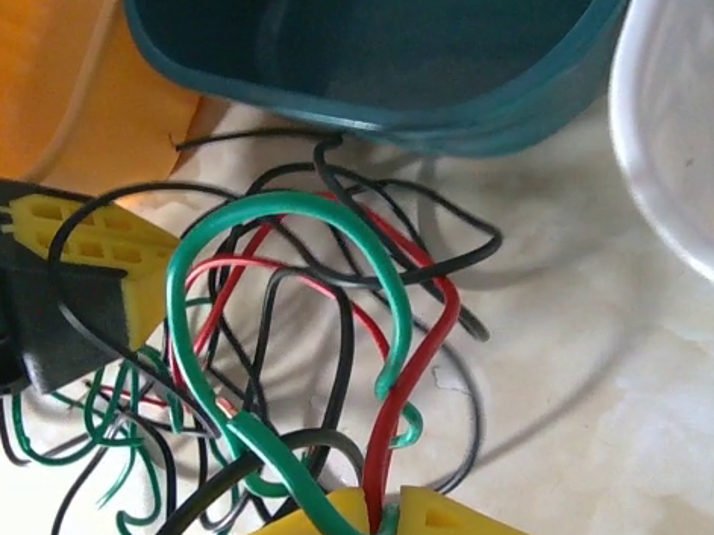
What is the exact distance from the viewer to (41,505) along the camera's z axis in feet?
0.944

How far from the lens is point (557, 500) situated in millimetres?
180

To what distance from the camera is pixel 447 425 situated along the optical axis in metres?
0.200

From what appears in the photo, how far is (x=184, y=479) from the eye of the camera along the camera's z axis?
0.816 feet

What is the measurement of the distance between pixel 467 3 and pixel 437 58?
0.85 inches

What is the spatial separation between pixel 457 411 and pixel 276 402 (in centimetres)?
7.4

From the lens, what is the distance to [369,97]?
229 mm

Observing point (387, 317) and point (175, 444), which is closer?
point (387, 317)

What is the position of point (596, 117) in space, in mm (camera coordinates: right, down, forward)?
(77, -48, 192)

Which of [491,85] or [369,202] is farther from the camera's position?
[369,202]

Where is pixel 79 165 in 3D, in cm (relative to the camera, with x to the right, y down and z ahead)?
(-10.6, -3.9, 23.1)

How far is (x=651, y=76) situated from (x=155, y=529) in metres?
0.247

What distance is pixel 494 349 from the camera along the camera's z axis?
197mm

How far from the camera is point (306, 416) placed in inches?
8.90

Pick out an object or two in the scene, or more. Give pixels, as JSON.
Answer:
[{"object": "green cable", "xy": [275, 449]}, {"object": "red cable", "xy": [411, 367]}]

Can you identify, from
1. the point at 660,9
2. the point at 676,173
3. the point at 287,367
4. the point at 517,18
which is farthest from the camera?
the point at 287,367

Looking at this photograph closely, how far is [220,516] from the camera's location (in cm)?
23.5

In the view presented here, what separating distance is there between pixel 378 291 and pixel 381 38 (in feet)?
0.318
